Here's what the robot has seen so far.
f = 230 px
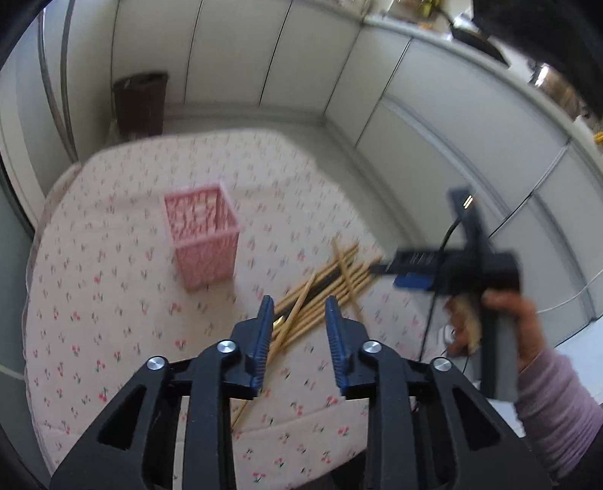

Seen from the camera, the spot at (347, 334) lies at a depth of 9.1 centimeters.
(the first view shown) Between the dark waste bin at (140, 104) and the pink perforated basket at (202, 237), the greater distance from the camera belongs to the dark waste bin.
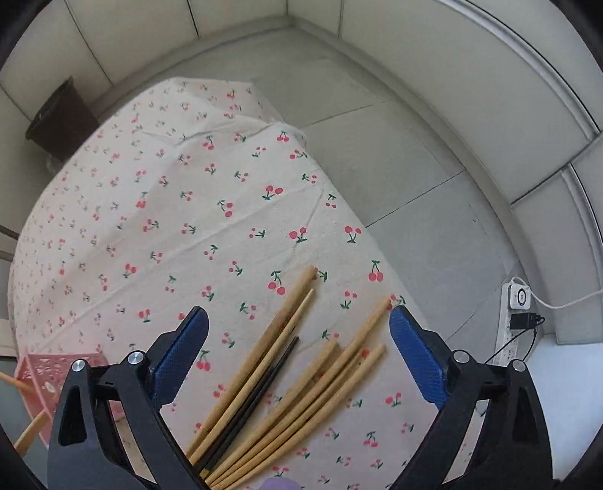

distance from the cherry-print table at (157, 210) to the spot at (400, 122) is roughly 62.8 centimeters
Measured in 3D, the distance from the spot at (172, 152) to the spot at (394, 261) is 42.0 centimeters.
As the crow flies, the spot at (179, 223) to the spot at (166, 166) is 6.5 centimeters.
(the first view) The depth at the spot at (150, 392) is 5.0 centimeters.
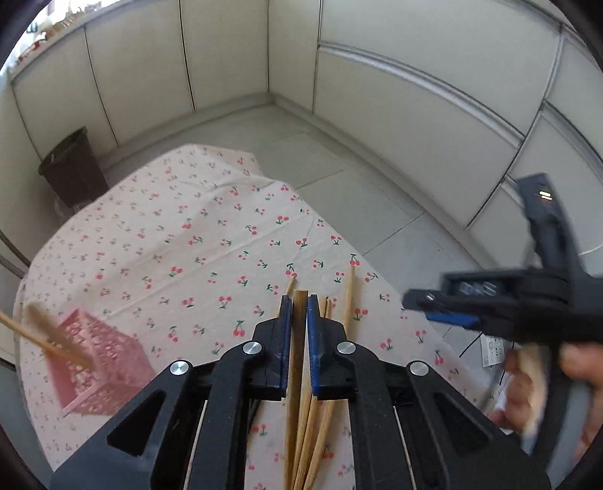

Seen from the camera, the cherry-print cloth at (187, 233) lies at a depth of 27.7 centimeters.
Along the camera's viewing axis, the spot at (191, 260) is 26.1 centimeters out.
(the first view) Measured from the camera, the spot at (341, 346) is 8.4 centimeters away.
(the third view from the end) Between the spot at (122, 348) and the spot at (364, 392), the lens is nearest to the spot at (364, 392).
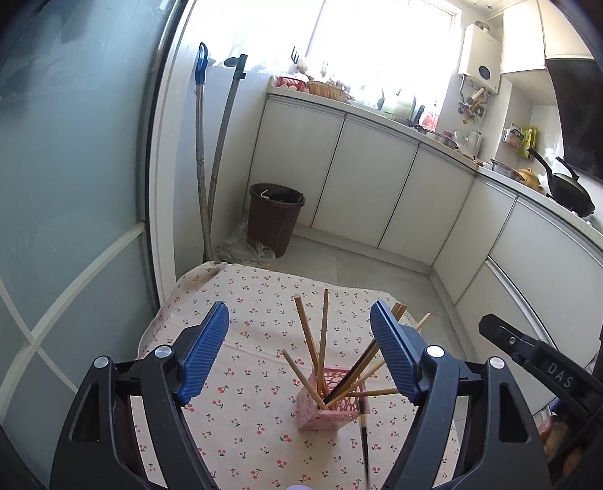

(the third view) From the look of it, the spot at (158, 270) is 24.9 centimeters from the camera.
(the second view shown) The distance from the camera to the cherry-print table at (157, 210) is 18.4 centimeters.
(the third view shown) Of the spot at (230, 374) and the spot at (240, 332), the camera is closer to the spot at (230, 374).
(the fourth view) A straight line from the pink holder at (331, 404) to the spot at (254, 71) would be 104.6 centimeters long.
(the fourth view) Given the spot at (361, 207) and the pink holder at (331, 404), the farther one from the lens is the spot at (361, 207).
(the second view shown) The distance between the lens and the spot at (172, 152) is 19.8 centimeters.
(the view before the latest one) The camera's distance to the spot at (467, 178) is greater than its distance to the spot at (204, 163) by 11.7 centimeters.
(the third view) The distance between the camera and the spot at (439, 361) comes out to 20.2 centimeters.
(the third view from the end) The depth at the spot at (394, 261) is 44.2 centimeters.
